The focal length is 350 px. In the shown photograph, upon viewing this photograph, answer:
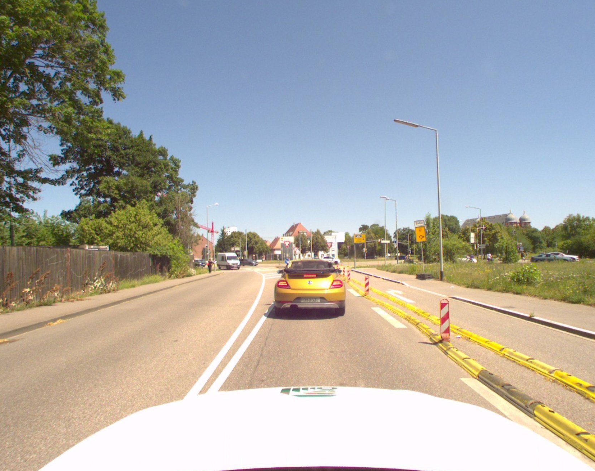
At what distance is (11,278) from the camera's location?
433 inches

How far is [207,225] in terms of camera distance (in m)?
53.4

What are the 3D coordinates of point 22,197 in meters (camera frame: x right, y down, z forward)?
(-15.54, -2.06, 20.18)

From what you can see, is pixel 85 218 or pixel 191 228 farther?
pixel 191 228

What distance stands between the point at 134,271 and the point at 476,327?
19580mm

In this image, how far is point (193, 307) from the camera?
442 inches

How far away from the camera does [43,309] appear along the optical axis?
11173 millimetres

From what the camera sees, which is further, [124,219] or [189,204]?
[189,204]

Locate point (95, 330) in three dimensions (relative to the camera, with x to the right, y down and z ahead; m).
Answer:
(-4.80, 2.23, 8.26)

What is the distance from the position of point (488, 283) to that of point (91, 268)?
17.8m

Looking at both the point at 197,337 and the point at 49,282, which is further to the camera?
the point at 49,282

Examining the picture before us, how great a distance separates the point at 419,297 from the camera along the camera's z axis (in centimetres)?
1222

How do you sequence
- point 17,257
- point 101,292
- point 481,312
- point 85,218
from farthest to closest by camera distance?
point 85,218 → point 101,292 → point 17,257 → point 481,312

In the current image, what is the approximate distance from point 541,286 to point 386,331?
817 centimetres

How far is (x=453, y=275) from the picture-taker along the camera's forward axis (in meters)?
18.8

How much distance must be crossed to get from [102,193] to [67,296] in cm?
1968

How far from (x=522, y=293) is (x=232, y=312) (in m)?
9.98

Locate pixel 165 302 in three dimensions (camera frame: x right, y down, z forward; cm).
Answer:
(-496, 251, 1311)

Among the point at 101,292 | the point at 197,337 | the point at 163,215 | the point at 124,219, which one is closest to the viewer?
the point at 197,337

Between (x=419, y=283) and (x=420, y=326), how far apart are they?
11.8 metres

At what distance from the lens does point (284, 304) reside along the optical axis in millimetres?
8132

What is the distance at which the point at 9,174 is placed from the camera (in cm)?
2163

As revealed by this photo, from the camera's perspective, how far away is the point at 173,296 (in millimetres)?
15349
